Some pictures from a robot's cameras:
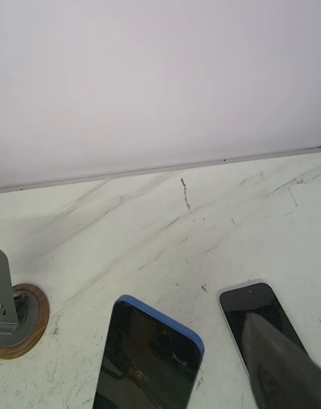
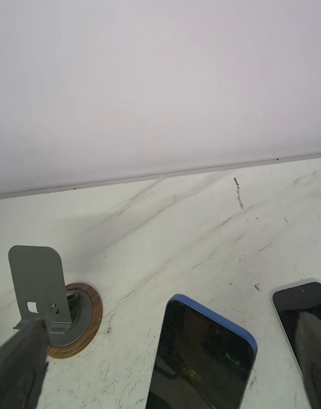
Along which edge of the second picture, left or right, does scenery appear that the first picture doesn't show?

left

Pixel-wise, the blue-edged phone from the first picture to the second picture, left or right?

right

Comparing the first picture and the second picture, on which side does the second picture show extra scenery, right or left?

left

